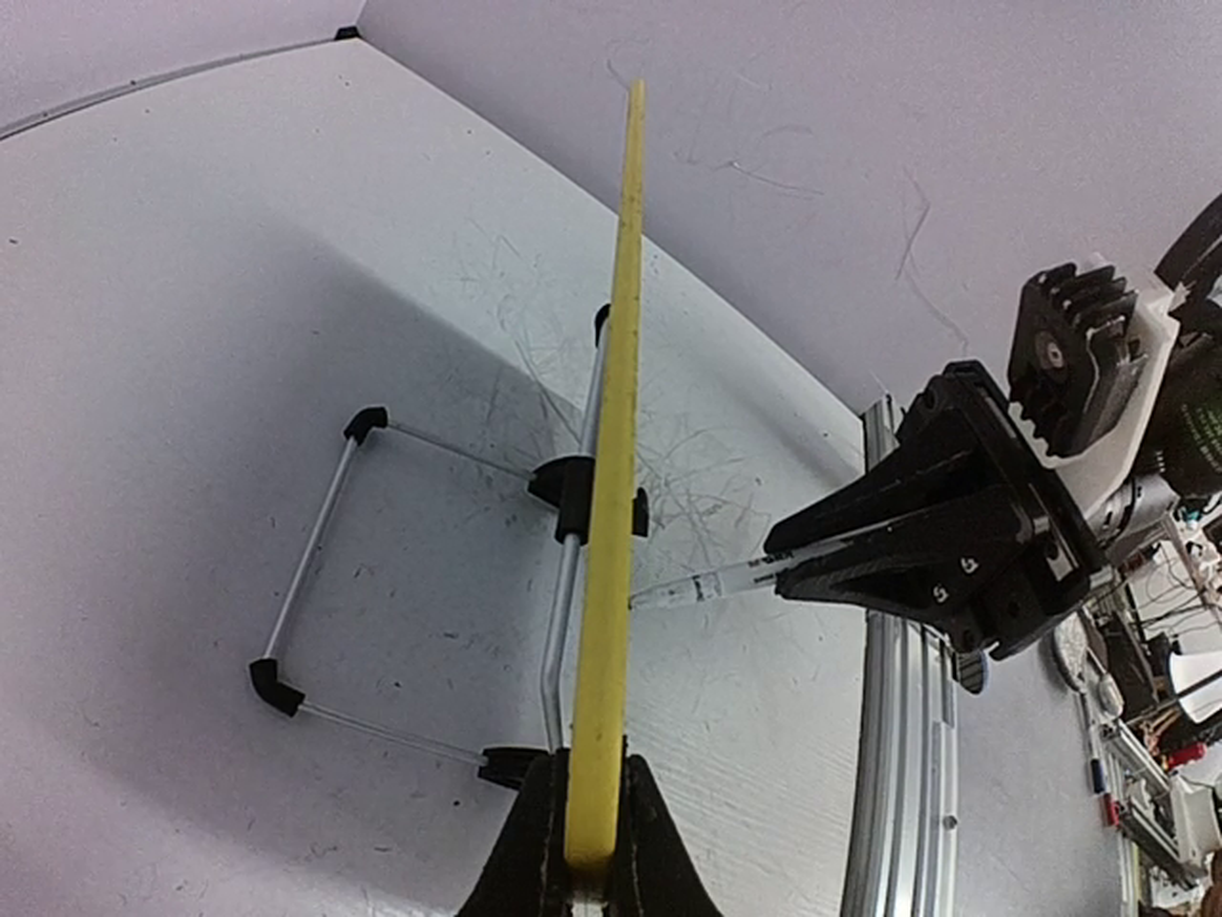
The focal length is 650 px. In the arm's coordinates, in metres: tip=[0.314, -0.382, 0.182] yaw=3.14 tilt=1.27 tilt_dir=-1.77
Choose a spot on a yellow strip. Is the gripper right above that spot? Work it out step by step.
Yellow strip: pixel (596, 759)
Spot straight below the gripper: (354, 860)
Offset right in the image ≈ -0.014 m, after correcting for the viewing angle (in raw pixels, the point is right of the landing spot)
Offset up in the image ≈ -0.006 m, after correcting for the viewing angle (in raw pixels, the point is above the landing spot)
Image right, in the arm's axes = (cos(yaw), sin(yaw)) = (cos(3.14), sin(3.14)) = (-1.000, 0.002)
Image up, in the arm's axes = (-sin(yaw), cos(yaw)) = (-0.002, -1.000)
Move = offset right × image right + offset up × image up = -0.014 × (-1.000, 0.002) + (-0.006) × (-0.002, -1.000) = (0.014, 0.006) m
New position = tip + move = (0.314, -0.382) + (0.014, 0.006) = (0.328, -0.376) m
Distance to move = √(0.014² + 0.006²) = 0.015 m
Lined up (within 0.02 m)? 0.015 < 0.02, so yes
